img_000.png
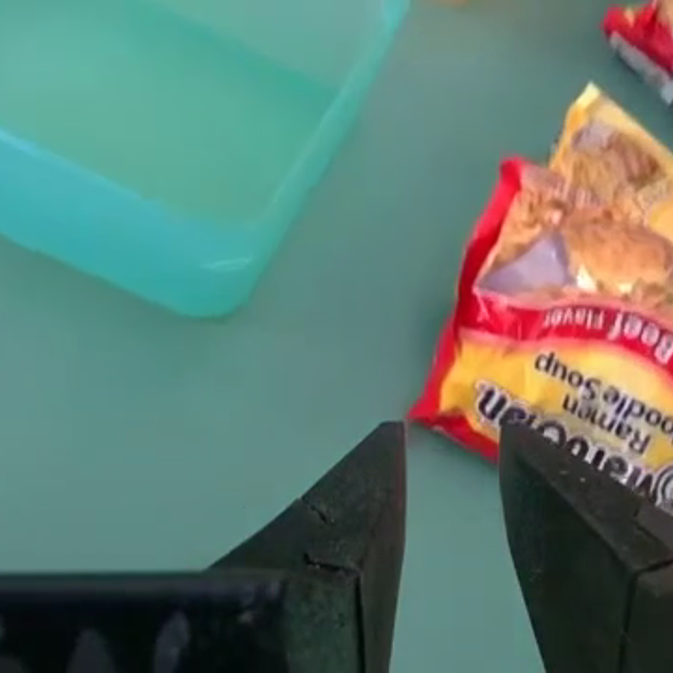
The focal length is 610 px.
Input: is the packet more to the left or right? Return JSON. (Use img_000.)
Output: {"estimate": "right"}
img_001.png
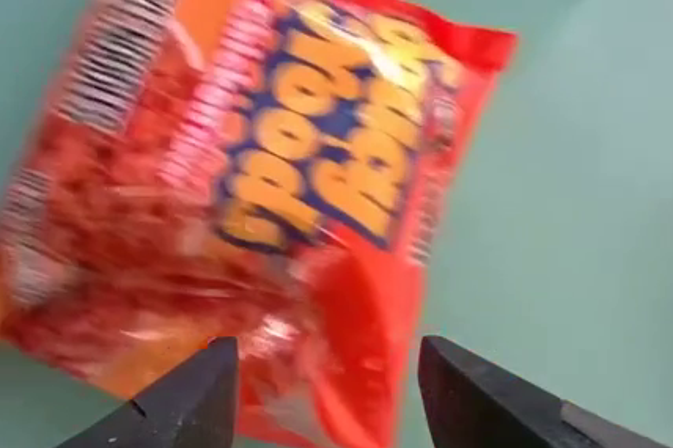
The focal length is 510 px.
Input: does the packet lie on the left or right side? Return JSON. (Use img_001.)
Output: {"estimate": "left"}
